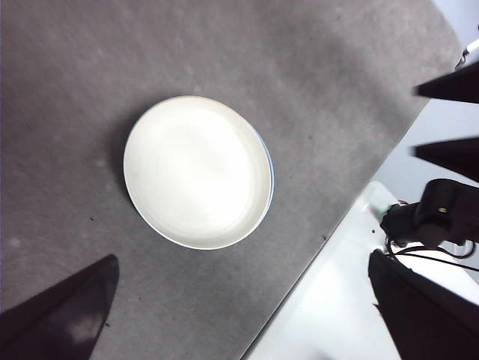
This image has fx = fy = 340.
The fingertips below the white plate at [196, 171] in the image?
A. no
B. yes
B

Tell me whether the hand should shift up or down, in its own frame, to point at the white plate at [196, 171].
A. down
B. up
A

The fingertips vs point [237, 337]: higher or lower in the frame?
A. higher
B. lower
A

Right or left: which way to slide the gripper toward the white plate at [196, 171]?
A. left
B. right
A

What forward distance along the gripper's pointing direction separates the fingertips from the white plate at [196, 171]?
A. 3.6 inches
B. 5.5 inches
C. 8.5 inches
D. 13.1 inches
D

